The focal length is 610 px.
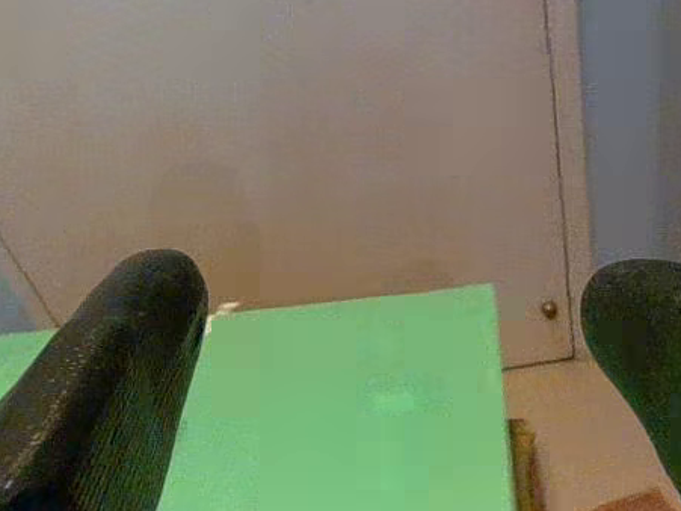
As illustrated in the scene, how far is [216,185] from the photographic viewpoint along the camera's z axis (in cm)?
88.7

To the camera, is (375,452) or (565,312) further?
(565,312)

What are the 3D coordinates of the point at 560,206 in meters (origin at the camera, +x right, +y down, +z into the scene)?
(0.313, -0.070, 0.865)

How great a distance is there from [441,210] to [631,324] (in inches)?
31.66

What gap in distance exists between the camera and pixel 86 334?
0.242 feet

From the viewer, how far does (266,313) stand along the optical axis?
49.9 cm

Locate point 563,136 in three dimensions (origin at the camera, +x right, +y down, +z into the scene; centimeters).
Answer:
(30.0, -16.0, 81.6)

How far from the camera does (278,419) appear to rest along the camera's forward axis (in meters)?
0.39

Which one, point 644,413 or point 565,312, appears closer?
point 644,413

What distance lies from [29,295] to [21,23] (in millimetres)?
435

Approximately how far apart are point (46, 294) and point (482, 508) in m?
0.91

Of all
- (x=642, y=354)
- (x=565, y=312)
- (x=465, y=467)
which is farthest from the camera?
(x=565, y=312)

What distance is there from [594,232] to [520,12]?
0.33 metres

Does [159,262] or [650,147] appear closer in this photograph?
[159,262]

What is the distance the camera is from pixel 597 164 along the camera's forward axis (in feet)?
2.73

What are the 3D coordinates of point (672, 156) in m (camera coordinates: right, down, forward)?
(0.452, -0.135, 0.822)

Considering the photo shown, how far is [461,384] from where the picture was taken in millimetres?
376

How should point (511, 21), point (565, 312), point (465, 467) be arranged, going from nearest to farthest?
point (465, 467) → point (511, 21) → point (565, 312)

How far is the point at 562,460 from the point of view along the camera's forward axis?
90.5cm

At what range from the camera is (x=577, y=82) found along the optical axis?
78.1 centimetres

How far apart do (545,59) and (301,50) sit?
314 millimetres

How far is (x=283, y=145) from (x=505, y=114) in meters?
0.30

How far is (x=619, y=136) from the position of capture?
2.672 ft
